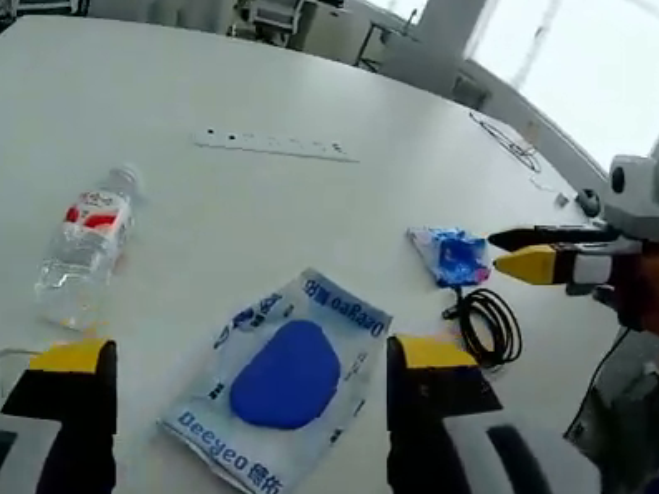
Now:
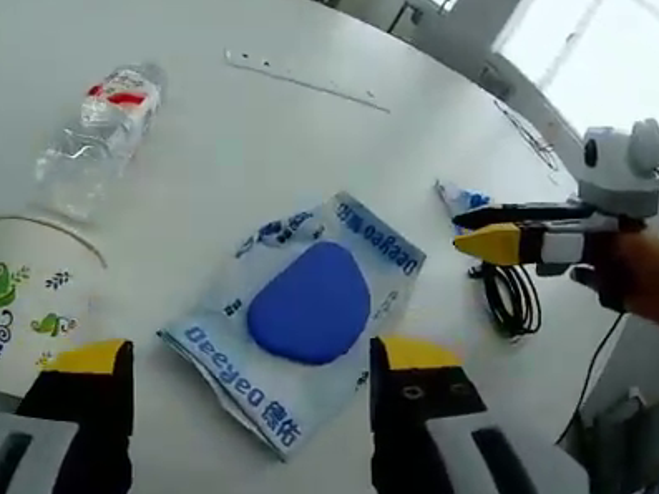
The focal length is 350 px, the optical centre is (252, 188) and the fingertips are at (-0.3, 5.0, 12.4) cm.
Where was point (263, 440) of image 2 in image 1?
out of view
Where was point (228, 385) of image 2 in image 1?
[216, 456]
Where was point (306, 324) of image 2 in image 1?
[282, 395]
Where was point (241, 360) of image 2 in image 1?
[226, 434]
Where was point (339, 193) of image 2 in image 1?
[306, 270]
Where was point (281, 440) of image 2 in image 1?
[266, 493]
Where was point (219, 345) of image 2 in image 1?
[207, 424]
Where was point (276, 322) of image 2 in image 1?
[255, 398]
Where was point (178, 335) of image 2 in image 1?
[172, 422]
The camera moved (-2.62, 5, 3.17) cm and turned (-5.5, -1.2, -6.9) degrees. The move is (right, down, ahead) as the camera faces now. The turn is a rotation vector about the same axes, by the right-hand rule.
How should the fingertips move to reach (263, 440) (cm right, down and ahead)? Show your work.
Same point in image 1: out of view, so can't triangulate
Depth by eye ≈ 14.8 cm
Right of the camera ≈ 0.6 cm
Down from the camera ≈ 13.1 cm
From the fingertips = (right, down, depth) − fingertips = (0.6, 13.1, 14.8) − (-0.3, 5.0, 12.4) = (0.9, 8.1, 2.4) cm
Between the fingers? no
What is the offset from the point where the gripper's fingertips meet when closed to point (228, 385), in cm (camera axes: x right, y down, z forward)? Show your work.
Same point in image 1: (216, 456)
Lens distortion: too large to triangulate
Depth by eye ≈ 16.0 cm
Right of the camera ≈ -1.2 cm
Down from the camera ≈ 10.2 cm
From the fingertips = (right, down, depth) − fingertips = (-1.2, 10.2, 16.0) − (-0.3, 5.0, 12.4) = (-0.9, 5.2, 3.6) cm
Between the fingers? no
